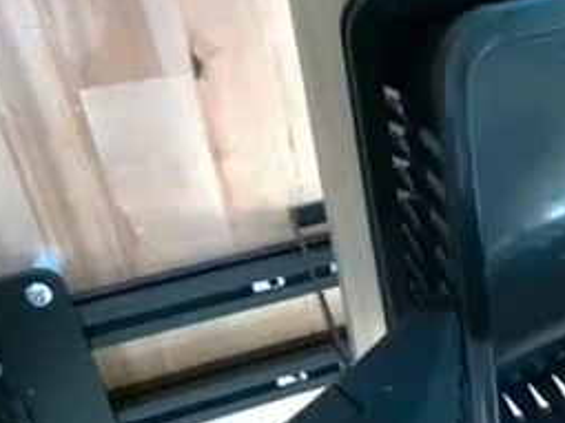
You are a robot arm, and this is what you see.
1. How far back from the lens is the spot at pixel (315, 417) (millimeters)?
68 millimeters
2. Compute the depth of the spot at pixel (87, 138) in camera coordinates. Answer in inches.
12.9 inches
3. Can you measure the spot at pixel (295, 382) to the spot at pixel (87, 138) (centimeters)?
15.1 centimeters
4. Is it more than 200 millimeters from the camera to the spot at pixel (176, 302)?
Yes
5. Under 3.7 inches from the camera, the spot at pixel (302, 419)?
Yes
